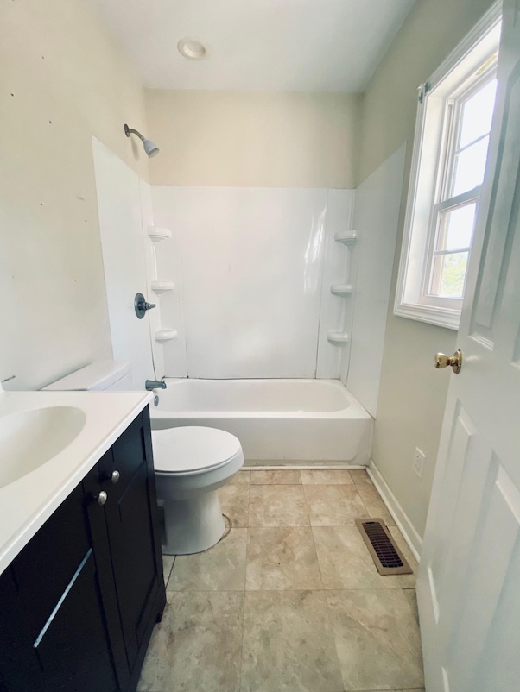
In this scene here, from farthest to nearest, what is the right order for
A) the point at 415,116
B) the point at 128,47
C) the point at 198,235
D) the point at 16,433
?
1. the point at 198,235
2. the point at 128,47
3. the point at 415,116
4. the point at 16,433

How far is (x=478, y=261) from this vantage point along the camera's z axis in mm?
714

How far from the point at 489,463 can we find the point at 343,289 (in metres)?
1.83

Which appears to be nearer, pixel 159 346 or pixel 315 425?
pixel 315 425

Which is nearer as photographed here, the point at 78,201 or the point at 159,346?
the point at 78,201

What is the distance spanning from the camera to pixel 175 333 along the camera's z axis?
2.38m

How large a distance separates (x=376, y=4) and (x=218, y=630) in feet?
8.98

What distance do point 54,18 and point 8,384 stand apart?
1.40 m

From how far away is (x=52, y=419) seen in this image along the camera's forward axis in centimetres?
78

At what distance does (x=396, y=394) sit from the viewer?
5.07 feet

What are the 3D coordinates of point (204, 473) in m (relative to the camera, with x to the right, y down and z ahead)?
(-0.22, 0.51, 1.15)

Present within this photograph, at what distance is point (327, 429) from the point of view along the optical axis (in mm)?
1854

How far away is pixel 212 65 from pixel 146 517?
2431mm

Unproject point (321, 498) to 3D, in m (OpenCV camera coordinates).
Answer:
(0.36, 0.88, 1.65)

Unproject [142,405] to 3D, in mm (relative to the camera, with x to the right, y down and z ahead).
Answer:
(-334, 174, 832)

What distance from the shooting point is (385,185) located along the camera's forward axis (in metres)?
1.70

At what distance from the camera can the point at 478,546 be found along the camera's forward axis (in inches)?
23.2

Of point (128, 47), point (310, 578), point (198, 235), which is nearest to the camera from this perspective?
point (310, 578)

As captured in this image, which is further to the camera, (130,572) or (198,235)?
(198,235)

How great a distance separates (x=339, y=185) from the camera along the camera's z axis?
2.24 meters

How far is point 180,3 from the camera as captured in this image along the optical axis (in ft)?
4.65

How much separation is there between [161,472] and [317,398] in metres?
1.60

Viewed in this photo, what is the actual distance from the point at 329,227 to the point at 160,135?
4.60 feet
